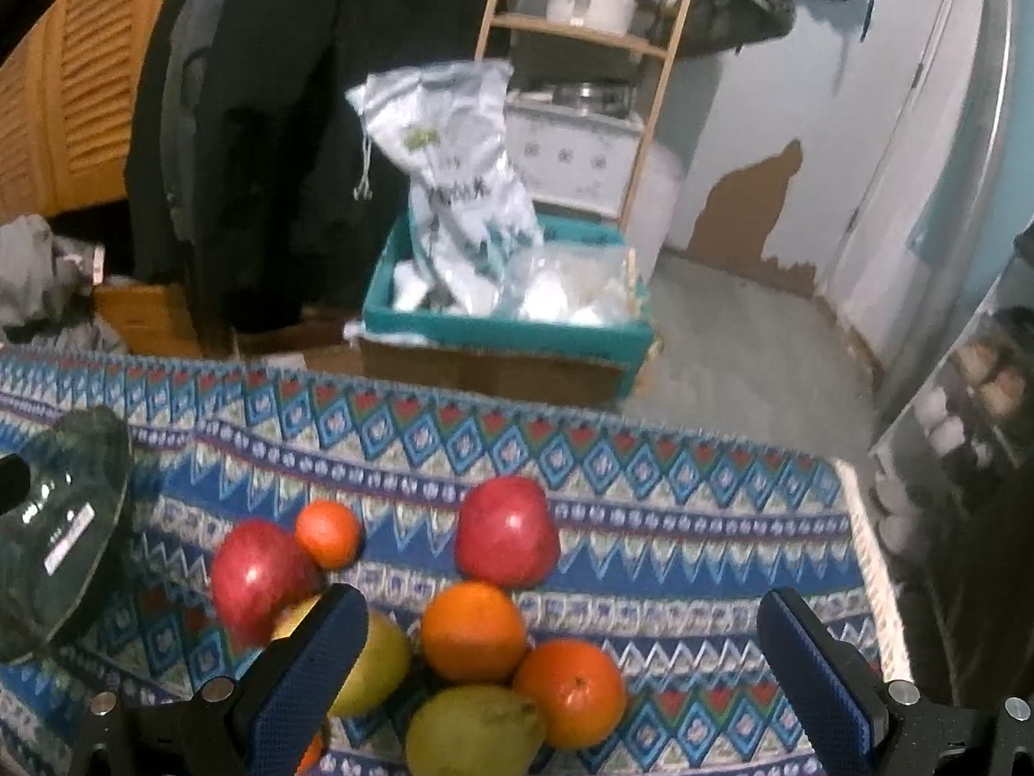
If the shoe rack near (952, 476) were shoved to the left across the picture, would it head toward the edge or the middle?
the middle

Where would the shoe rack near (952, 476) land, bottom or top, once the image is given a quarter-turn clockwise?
bottom

